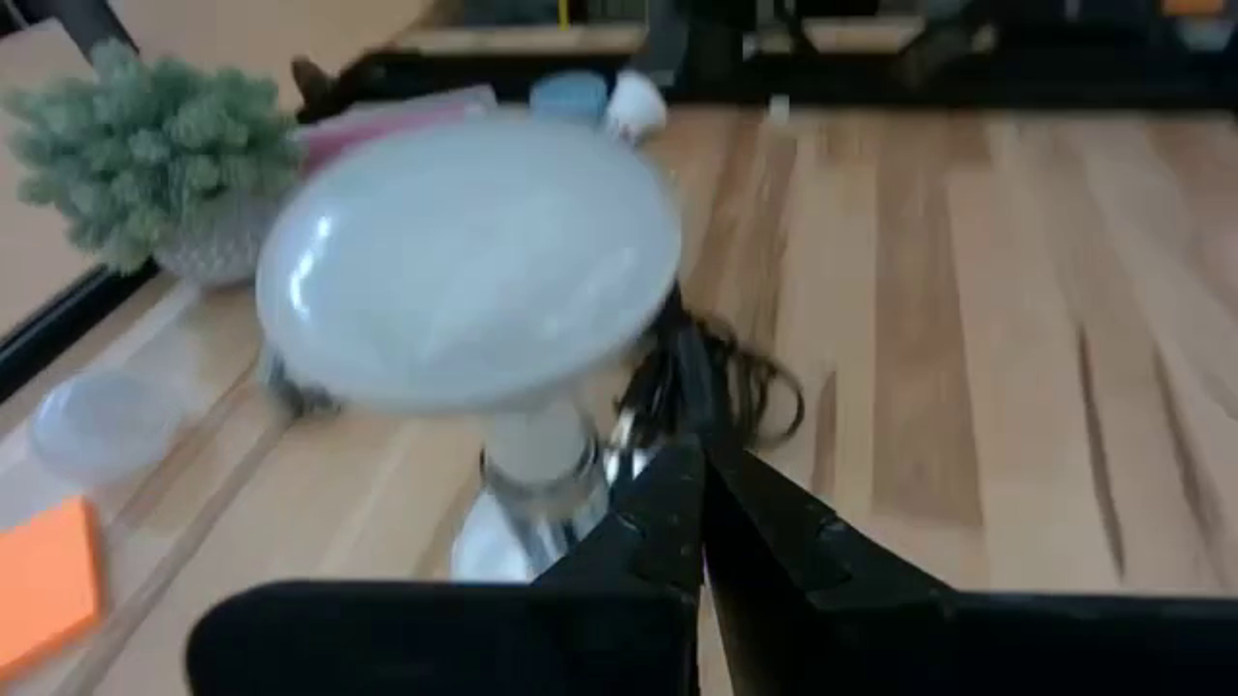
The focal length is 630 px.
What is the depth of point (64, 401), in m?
0.297
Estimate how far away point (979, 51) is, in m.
0.498
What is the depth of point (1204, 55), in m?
0.455
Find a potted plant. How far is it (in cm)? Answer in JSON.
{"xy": [157, 151], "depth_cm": 33.9}
